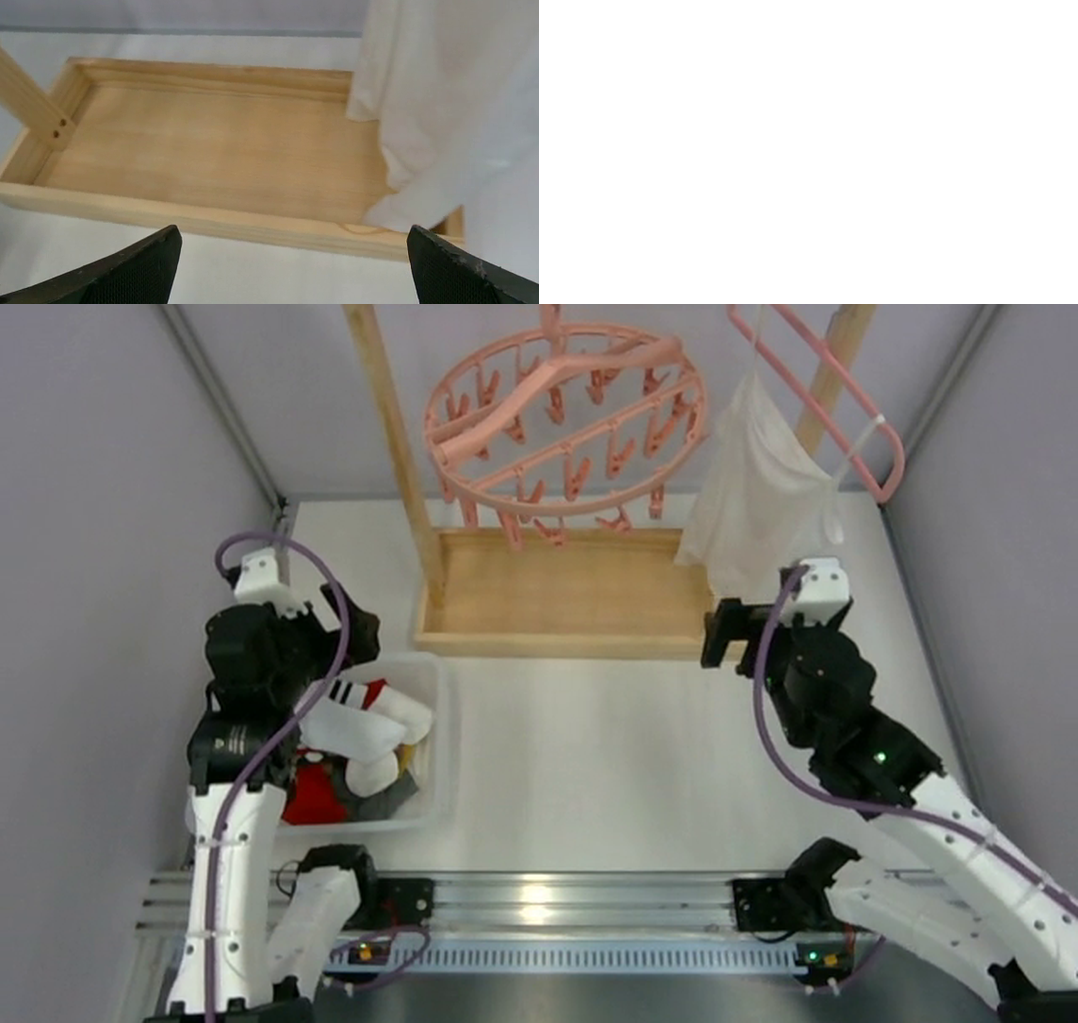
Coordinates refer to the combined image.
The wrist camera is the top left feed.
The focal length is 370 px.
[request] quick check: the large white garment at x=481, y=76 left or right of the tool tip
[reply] right
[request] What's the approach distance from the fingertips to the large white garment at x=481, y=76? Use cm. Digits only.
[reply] 11.6
